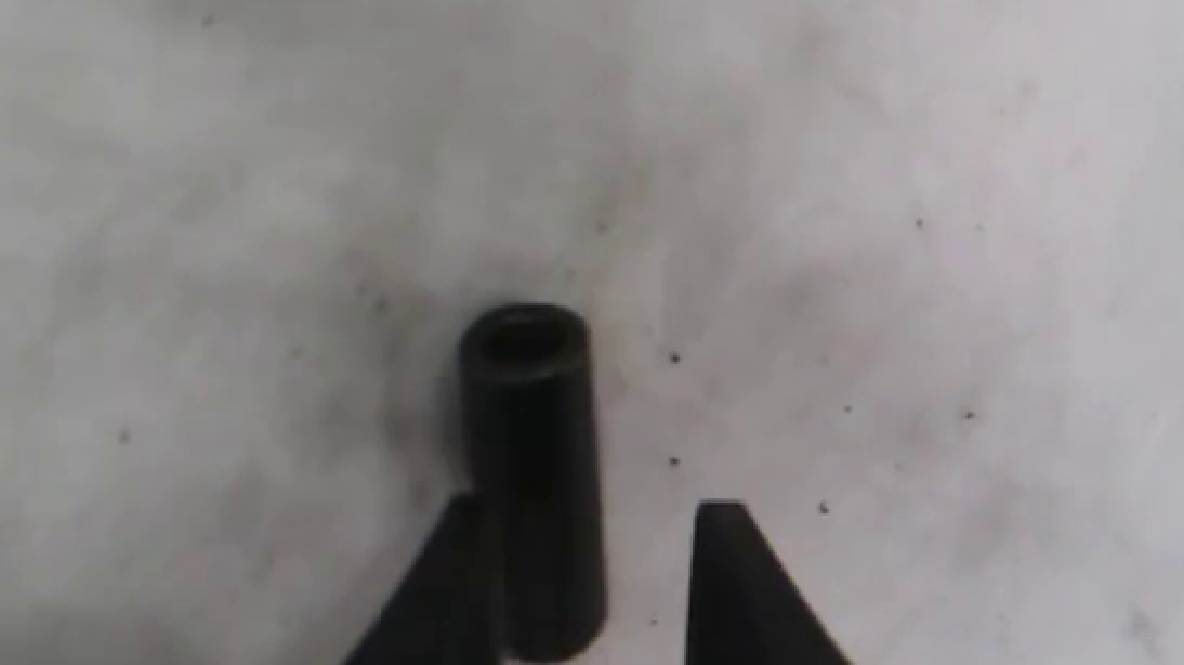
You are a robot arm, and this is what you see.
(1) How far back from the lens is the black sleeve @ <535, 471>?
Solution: That's 14.1 centimeters.
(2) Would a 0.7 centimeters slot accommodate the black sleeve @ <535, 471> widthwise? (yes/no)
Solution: no
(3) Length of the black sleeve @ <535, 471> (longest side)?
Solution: I make the black sleeve @ <535, 471> about 5.2 centimeters.
